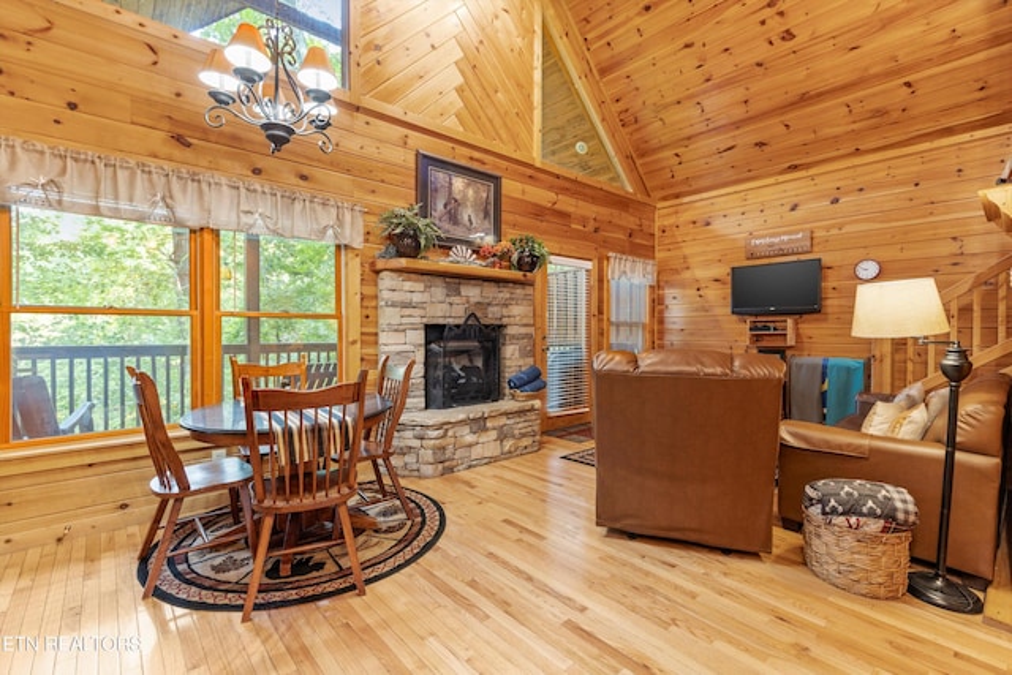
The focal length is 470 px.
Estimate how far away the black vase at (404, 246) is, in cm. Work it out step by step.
Edge pixels: (391, 245), (421, 245)
Real size ≈ 25.0 cm
Size in the image = 421 − 391 = 30 px
Distance from the camera = focal length × real size / size in the image = 470 × 25.0 / 30 = 391.7 cm
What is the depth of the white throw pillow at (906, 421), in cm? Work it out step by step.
Edge pixels: (889, 425), (928, 425)
Real size ≈ 19.8 cm
Size in the image = 928 − 889 = 39 px
Distance from the camera = focal length × real size / size in the image = 470 × 19.8 / 39 = 238.6 cm
